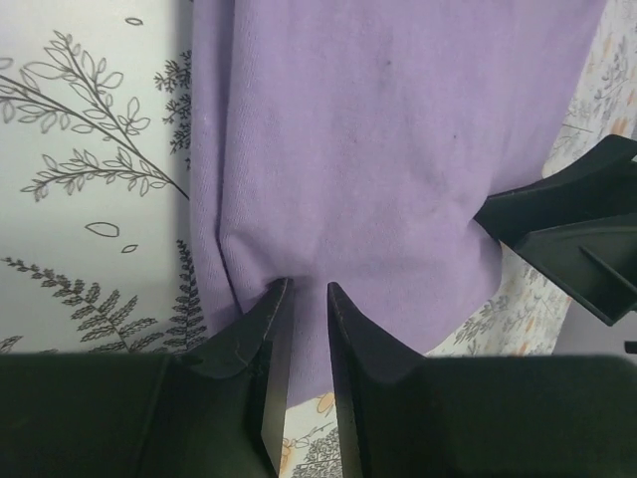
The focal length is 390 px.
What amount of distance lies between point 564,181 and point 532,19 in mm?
102

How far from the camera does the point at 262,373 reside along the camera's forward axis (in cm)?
6.9

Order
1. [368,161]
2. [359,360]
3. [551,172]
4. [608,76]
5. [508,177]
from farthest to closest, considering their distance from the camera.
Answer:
1. [608,76]
2. [551,172]
3. [508,177]
4. [368,161]
5. [359,360]

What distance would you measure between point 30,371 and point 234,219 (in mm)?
87

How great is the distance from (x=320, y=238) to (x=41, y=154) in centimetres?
8.9

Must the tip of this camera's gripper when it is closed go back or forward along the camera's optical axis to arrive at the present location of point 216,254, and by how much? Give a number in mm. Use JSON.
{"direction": "back", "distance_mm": 27}

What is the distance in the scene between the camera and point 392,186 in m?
0.157

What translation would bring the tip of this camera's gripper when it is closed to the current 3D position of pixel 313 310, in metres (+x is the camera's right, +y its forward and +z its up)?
(0.002, 0.005, -0.009)

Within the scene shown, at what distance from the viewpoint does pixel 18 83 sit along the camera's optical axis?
84 millimetres

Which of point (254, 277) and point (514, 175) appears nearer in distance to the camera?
point (254, 277)

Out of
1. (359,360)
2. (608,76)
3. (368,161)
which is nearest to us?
(359,360)

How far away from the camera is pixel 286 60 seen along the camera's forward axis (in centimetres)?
11.6

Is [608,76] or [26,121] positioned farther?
[608,76]

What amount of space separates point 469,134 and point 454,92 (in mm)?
22

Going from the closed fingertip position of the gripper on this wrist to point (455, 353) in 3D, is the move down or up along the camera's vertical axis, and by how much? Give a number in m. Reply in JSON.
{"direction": "down", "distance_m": 0.072}

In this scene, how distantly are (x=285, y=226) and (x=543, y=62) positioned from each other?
190 millimetres

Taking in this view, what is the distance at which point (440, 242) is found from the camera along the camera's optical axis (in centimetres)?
18.9

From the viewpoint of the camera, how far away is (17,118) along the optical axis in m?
0.086

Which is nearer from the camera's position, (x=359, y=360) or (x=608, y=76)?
(x=359, y=360)

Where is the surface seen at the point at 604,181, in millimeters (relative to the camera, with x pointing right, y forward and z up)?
(191, 250, 39)

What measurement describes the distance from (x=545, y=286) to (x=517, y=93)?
33.9cm

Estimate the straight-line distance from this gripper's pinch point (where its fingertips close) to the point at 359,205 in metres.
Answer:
0.038

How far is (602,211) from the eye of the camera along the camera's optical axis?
0.253 metres

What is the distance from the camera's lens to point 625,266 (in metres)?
0.214

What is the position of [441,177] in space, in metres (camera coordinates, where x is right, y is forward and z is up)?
(0.056, 0.168, 0.028)

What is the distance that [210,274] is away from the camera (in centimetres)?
12.3

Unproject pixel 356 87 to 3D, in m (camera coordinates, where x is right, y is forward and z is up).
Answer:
(0.016, 0.134, 0.054)
